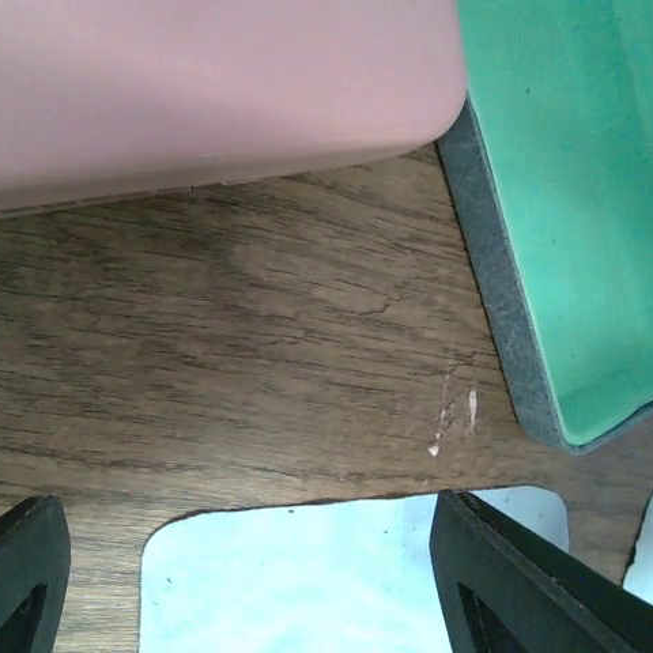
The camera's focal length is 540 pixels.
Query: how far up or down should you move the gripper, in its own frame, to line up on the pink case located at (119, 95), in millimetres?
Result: Up 70mm.
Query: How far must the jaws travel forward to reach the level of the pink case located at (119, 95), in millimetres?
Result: 31mm.
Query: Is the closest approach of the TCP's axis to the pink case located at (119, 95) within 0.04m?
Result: No.
